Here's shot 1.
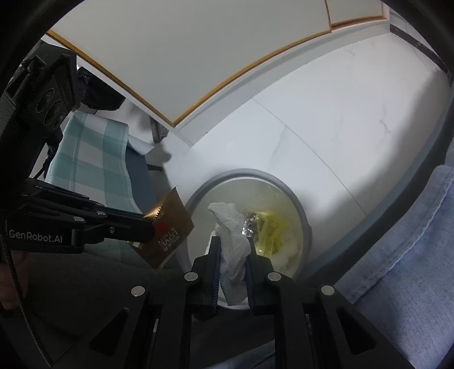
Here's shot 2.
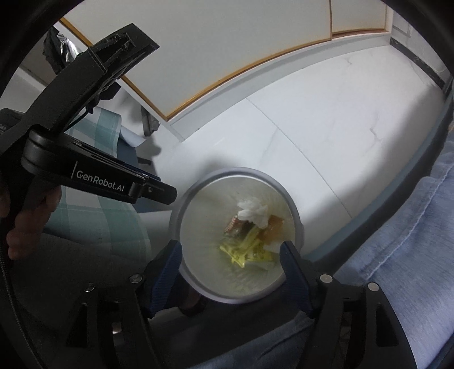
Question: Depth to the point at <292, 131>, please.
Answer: 53 centimetres

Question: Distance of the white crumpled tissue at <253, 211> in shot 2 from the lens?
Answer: 42 centimetres

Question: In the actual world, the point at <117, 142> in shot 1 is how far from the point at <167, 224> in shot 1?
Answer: 46 centimetres

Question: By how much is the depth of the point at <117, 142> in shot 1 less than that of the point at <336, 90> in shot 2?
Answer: 7 centimetres

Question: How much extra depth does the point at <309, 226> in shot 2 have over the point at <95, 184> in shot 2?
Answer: 38 centimetres

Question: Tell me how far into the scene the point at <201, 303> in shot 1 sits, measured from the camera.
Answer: 6 centimetres

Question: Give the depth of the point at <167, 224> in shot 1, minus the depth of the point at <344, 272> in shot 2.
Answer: 5 centimetres

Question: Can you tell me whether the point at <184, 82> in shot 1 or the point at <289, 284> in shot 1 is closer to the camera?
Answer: The point at <289, 284> in shot 1

